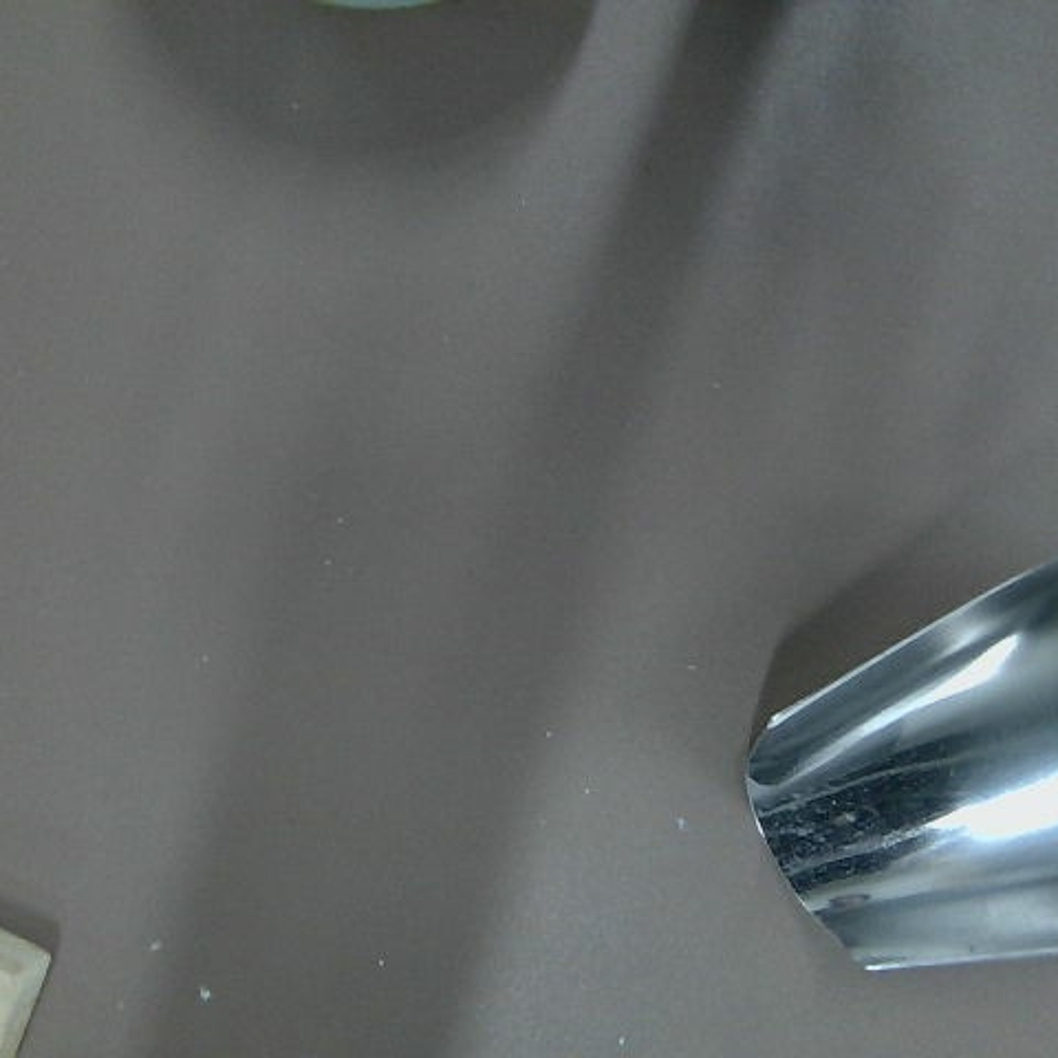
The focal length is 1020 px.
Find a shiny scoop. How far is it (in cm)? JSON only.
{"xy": [1050, 772], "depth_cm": 25.9}
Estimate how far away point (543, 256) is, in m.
0.28
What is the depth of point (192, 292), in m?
0.28
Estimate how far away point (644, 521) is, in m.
0.28
